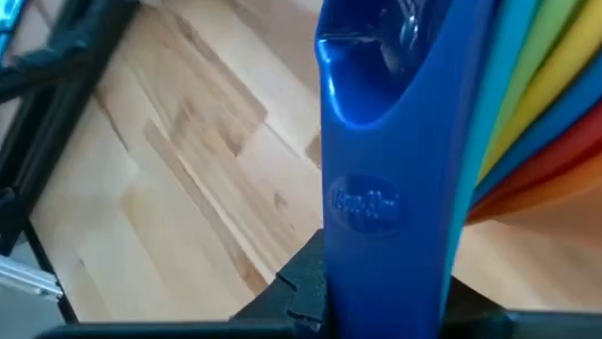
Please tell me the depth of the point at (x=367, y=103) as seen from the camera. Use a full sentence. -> From where the picture was taken, the point at (x=367, y=103) is about 2.5 in away.
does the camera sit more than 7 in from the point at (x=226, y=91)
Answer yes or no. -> yes
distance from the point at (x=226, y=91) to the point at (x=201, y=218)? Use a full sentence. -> The point at (x=226, y=91) and the point at (x=201, y=218) are 4.1 in apart.
